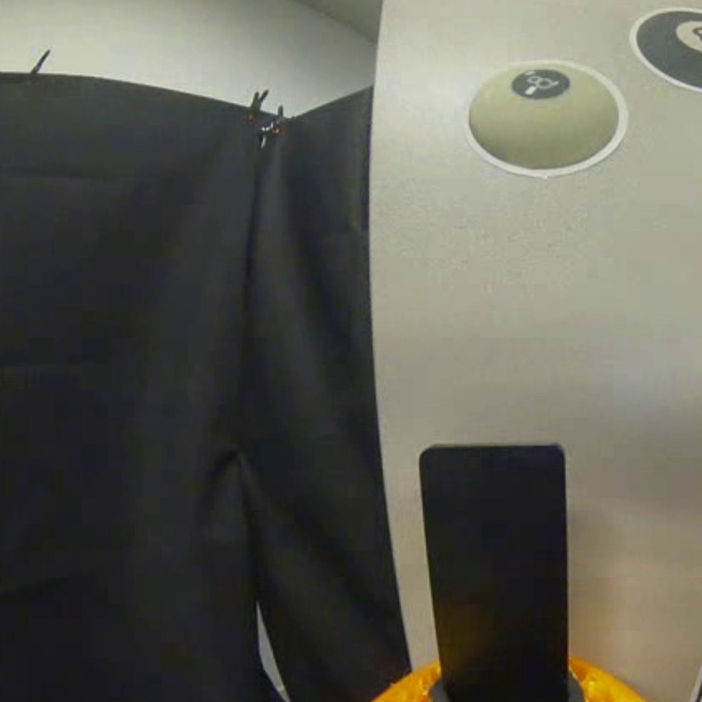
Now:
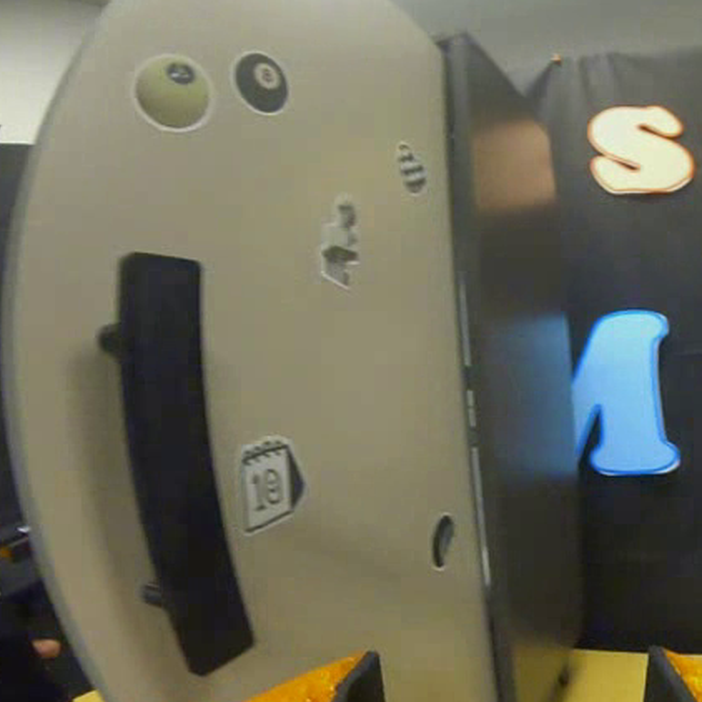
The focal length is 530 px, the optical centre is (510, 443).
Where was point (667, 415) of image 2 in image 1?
out of view
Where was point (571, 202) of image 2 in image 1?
out of view
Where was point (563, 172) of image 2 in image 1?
out of view
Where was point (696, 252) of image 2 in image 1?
out of view
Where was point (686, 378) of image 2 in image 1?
out of view
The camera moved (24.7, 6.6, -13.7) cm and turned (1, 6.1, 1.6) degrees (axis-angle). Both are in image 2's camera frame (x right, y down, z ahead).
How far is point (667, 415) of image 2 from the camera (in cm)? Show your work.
Same point in image 1: out of view, so can't triangulate
Estimated depth ≈ 82.6 cm
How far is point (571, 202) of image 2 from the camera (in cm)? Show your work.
Same point in image 1: out of view, so can't triangulate
Estimated depth ≈ 85.1 cm
